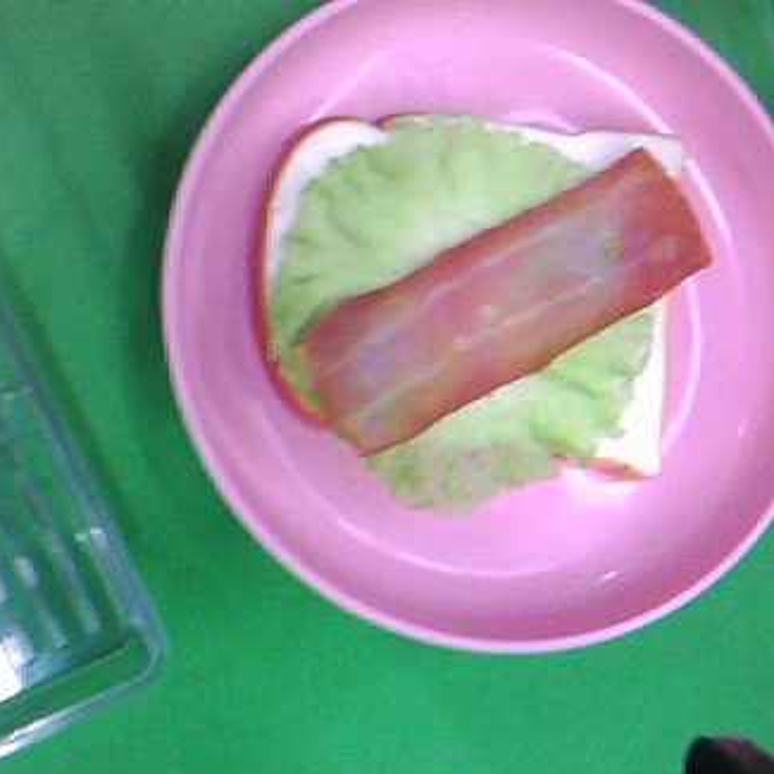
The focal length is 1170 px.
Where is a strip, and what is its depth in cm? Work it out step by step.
Position in the image: (401, 356)
Edges: (320, 398), (688, 209)
Size in the image = √((688 − 320)² + (398 − 209)²) = 414 px
Physical size ≈ 12.3 cm
Depth = focal length × physical size ÷ size in the image = 1170 × 12.3 ÷ 414 = 34.8 cm
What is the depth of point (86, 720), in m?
0.364
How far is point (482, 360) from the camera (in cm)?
35.2
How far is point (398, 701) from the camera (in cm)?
38.3
